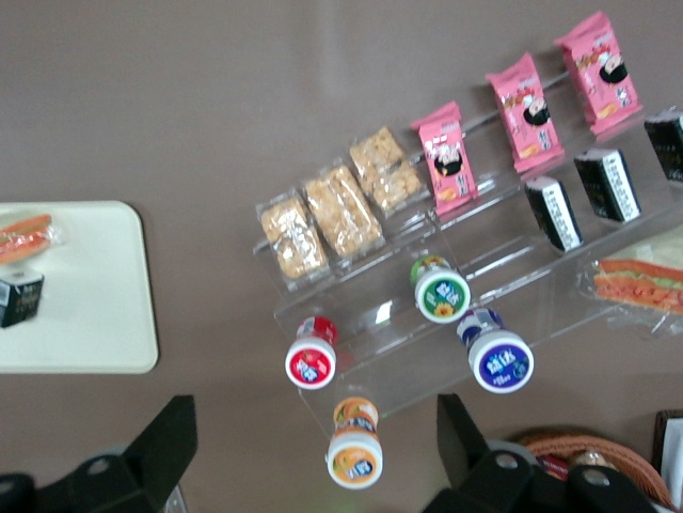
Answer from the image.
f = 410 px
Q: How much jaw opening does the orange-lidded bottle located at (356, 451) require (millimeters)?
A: 48
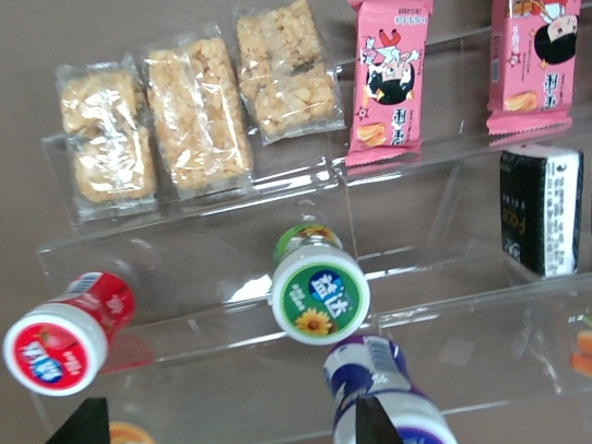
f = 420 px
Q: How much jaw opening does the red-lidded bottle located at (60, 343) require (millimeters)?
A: 51
